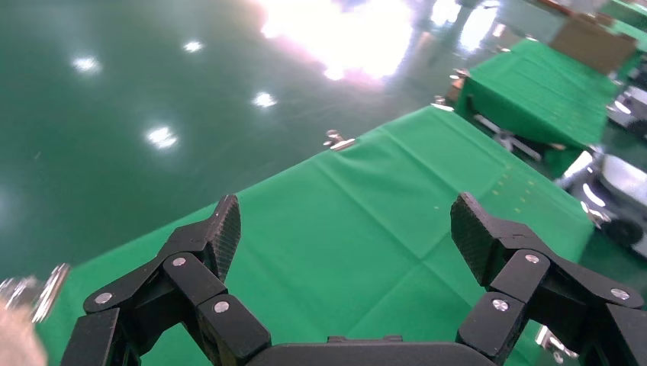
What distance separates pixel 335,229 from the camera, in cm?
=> 67.7 cm.
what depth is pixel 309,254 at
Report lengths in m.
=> About 0.625 m.
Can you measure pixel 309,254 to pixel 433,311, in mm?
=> 262 mm
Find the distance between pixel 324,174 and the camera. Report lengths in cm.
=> Around 76.2 cm.
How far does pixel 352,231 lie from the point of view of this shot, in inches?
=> Estimated at 27.1 in.
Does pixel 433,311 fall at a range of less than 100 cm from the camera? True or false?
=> true
